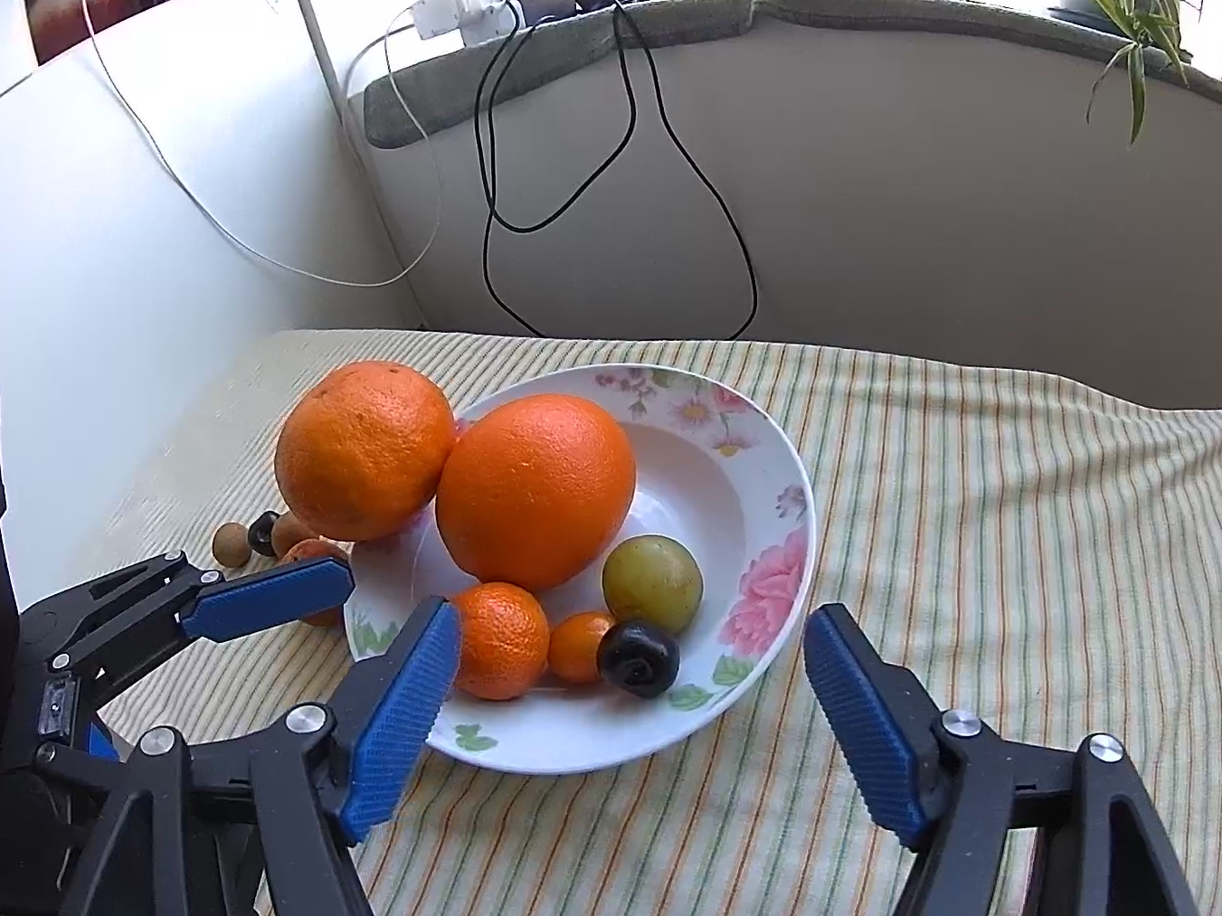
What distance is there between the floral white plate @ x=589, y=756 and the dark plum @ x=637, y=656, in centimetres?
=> 3.2 centimetres or so.
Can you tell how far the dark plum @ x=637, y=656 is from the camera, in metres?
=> That's 0.150 metres.
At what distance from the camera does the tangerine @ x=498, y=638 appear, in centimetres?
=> Approximately 15.7 centimetres.
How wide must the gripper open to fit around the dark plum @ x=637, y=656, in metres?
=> Around 0.024 metres, I'd say.
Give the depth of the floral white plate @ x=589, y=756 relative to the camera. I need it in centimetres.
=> It's roughly 13.9 centimetres from the lens.
